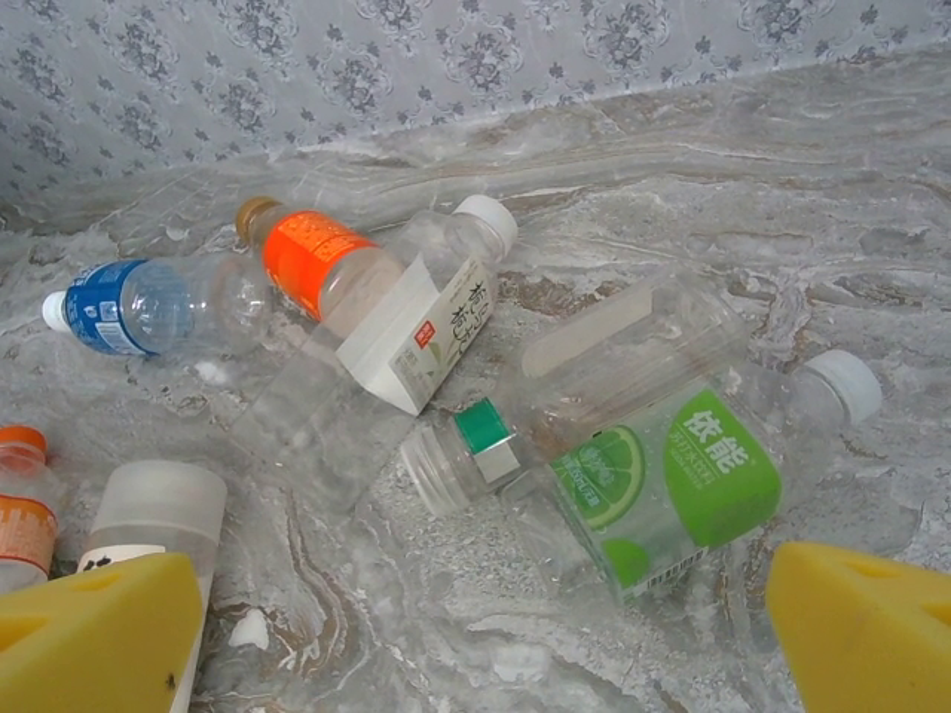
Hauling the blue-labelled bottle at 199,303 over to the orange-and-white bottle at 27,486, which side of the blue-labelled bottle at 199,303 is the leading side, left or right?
left

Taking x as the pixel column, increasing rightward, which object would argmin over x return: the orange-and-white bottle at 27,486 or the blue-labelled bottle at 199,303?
the orange-and-white bottle

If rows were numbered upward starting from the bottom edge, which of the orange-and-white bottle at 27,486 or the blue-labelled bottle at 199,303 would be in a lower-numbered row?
the orange-and-white bottle

